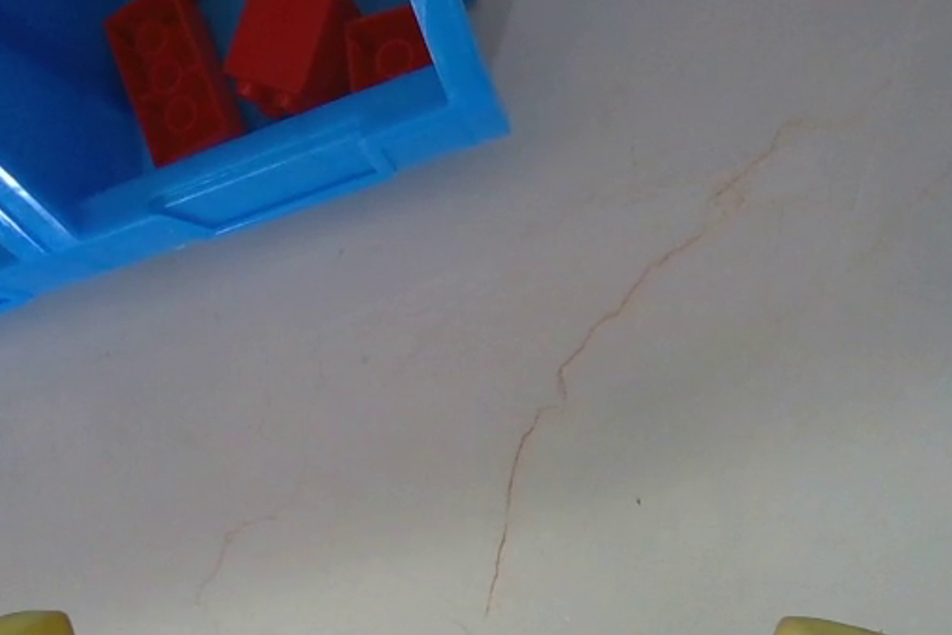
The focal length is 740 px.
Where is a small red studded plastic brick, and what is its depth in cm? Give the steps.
Pixel: (160, 40)
Endpoints: (125, 89), (215, 54)
Size in the image = sqrt((215 - 125)^2 + (89 - 54)^2) = 97 px
Physical size: about 3.6 cm
Depth = focal length * physical size / size in the image = 740 * 3.6 / 97 = 27.5 cm
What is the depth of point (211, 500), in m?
0.286
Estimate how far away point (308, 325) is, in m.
0.276
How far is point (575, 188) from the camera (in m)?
0.248
